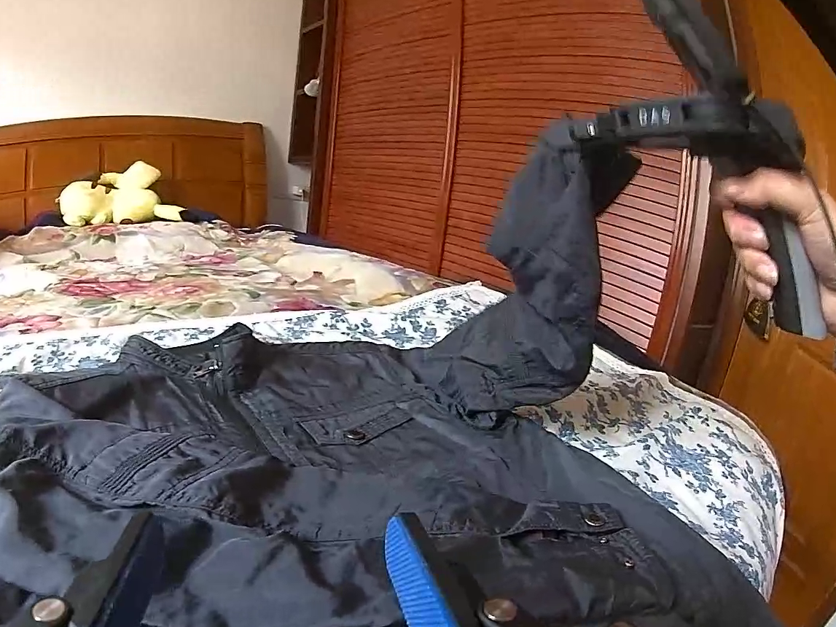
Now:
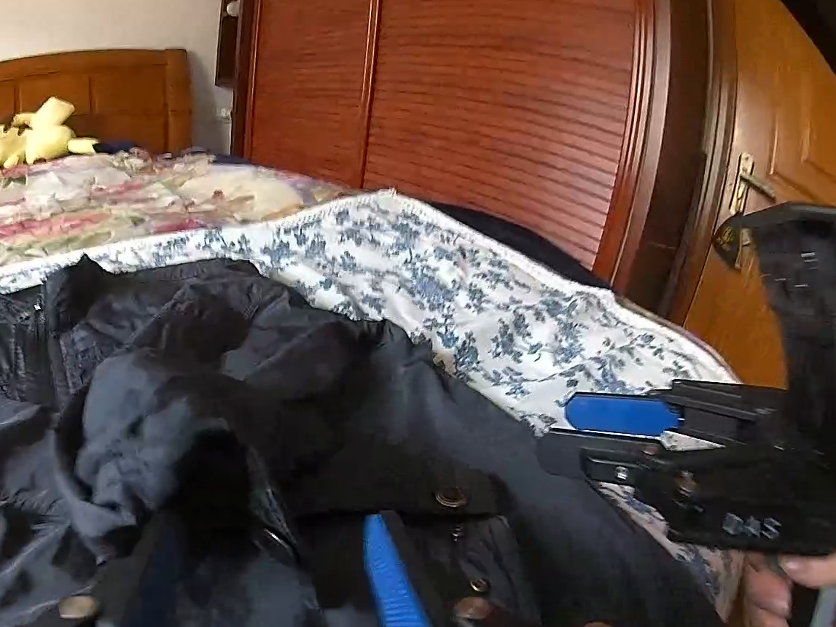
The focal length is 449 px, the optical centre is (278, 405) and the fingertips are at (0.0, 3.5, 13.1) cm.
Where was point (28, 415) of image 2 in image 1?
[262, 462]
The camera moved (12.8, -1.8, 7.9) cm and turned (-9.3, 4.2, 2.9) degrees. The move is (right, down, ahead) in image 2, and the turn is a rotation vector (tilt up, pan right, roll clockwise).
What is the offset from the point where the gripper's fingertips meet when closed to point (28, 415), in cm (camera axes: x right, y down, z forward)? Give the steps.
In image 1: (262, 462)
Lens distortion: too large to triangulate
Estimated depth ≈ 26.0 cm
Right of the camera ≈ -16.2 cm
Down from the camera ≈ 0.7 cm
Offset = (right, down, depth) - fingertips = (-16.2, 0.7, 26.0) - (0.0, 3.5, 13.1) = (-16.2, -2.8, 12.9) cm
Would the fingertips close on that exact spot? no
